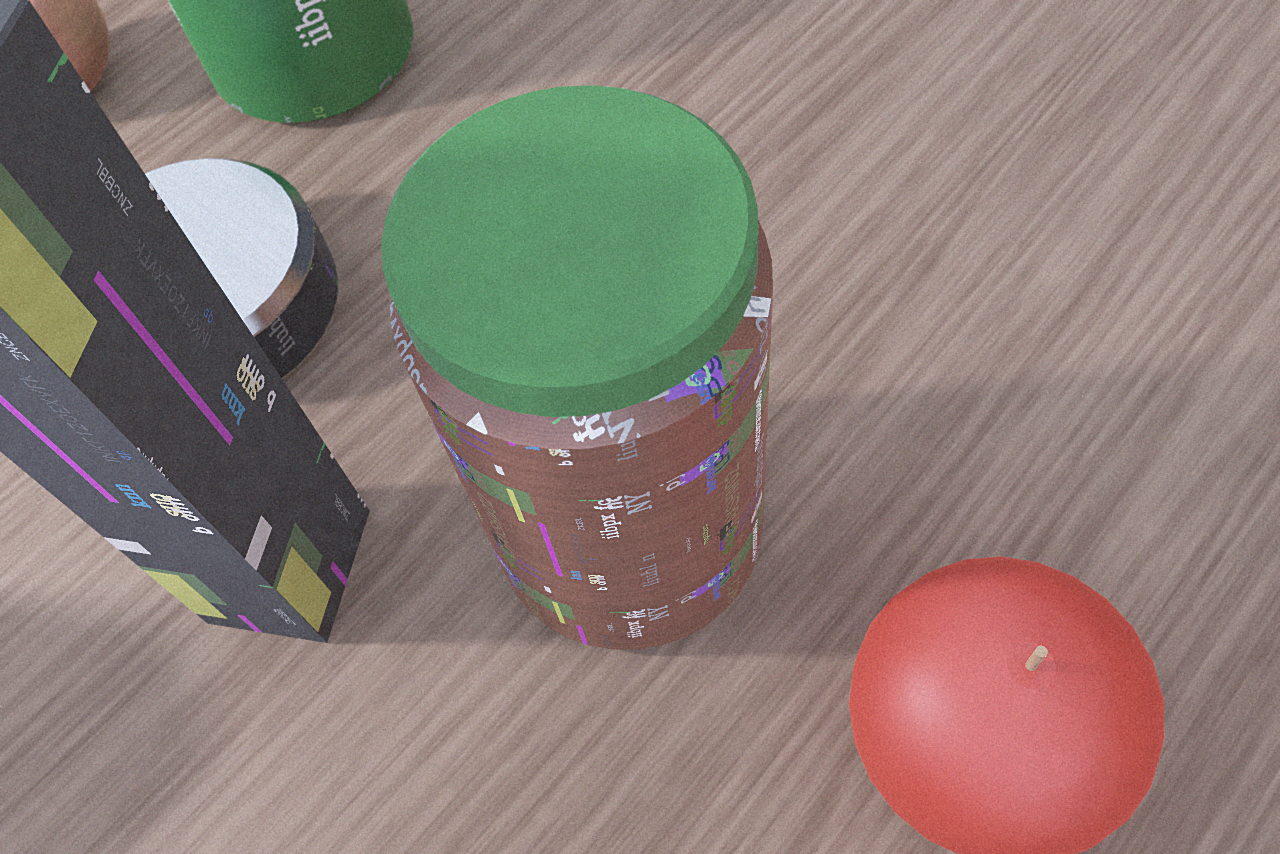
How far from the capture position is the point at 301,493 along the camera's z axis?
314mm

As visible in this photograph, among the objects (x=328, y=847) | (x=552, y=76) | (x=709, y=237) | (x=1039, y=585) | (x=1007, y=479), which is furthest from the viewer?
(x=552, y=76)

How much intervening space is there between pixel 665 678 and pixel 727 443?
108 mm

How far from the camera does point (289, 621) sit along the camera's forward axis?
331mm

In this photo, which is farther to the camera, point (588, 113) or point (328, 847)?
point (328, 847)

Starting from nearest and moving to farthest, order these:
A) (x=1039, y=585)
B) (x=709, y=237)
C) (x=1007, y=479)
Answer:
(x=709, y=237) → (x=1039, y=585) → (x=1007, y=479)

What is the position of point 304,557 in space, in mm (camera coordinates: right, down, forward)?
(-93, 36, 321)

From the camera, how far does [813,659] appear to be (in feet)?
1.088

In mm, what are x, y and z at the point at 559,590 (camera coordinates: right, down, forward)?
(-21, 42, 297)

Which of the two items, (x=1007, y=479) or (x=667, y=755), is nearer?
(x=667, y=755)

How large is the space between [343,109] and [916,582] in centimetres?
28.5

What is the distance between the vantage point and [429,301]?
21.8 centimetres

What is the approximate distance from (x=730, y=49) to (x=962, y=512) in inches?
8.24

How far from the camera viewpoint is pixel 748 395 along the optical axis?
244 millimetres

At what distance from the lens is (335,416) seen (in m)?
0.383

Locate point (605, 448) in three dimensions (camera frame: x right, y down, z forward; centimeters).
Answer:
(-0.7, 0.4, 22.4)

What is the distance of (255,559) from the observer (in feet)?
0.960

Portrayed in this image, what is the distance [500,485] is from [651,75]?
0.821 feet

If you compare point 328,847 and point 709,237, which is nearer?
point 709,237

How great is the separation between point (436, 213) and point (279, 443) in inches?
3.88

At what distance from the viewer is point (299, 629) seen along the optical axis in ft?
1.104

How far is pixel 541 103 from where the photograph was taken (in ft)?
0.789

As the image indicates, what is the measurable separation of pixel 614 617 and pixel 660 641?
0.026 m
